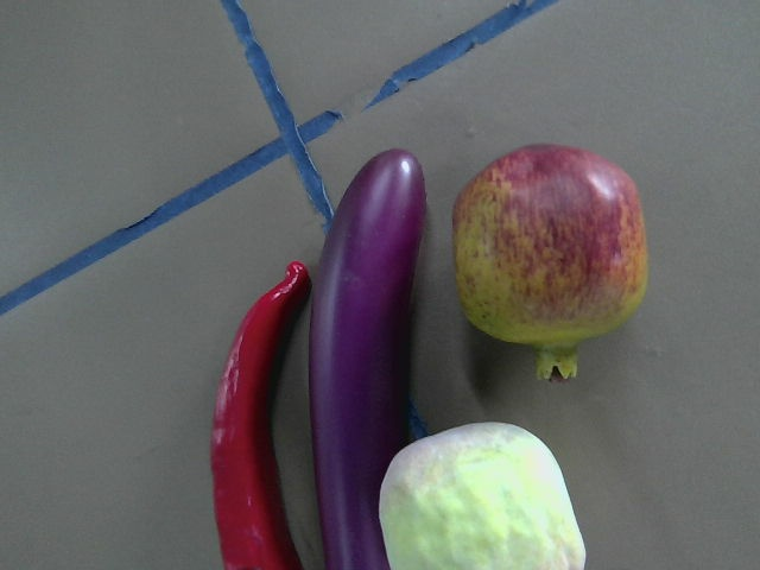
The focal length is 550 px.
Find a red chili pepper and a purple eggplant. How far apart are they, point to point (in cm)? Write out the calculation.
Red chili pepper: pixel (252, 523), depth ~ 24.9 cm
Purple eggplant: pixel (365, 276), depth ~ 22.7 cm
Gap across the image ~ 12.3 cm
Depth gap = 24.9 - 22.7 = 2.2 cm
Distance = sqrt(gap across the image**2 + depth gap**2) = sqrt(12.3**2 + 2.2**2) = 12.5 cm
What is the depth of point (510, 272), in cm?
18.5
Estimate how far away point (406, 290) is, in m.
0.237
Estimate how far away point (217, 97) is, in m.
0.296
